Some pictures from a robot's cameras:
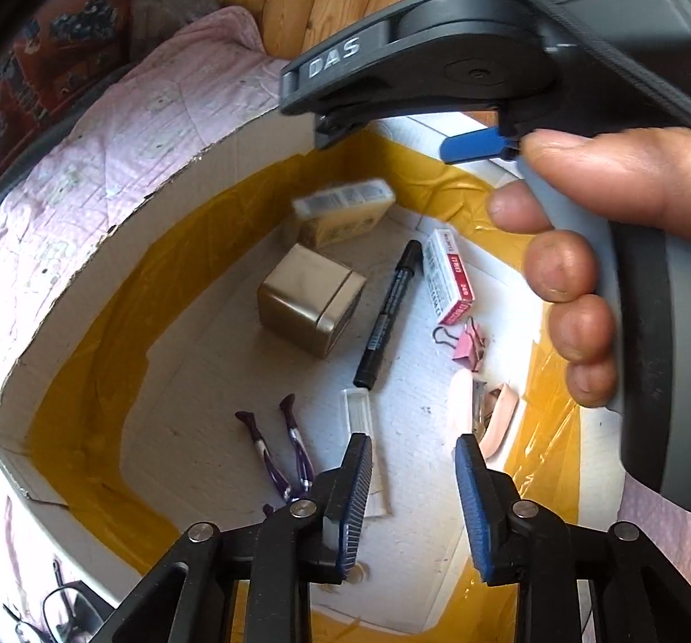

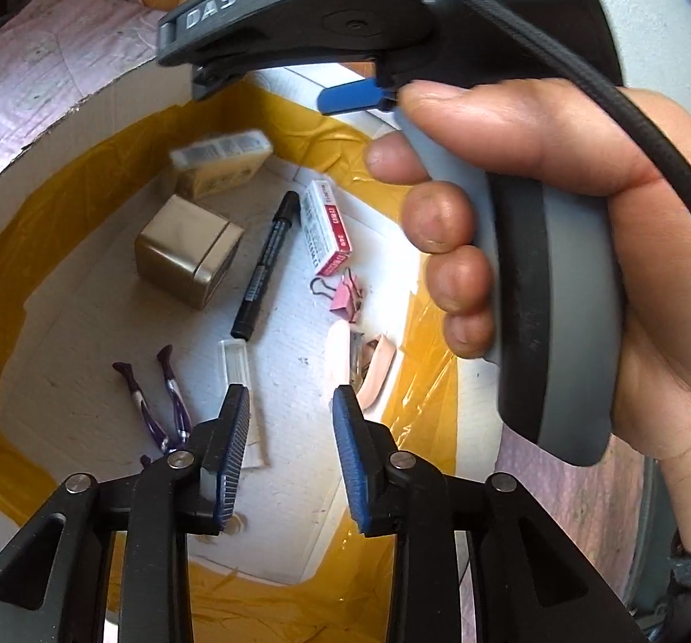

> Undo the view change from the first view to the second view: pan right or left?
left
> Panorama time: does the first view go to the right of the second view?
no
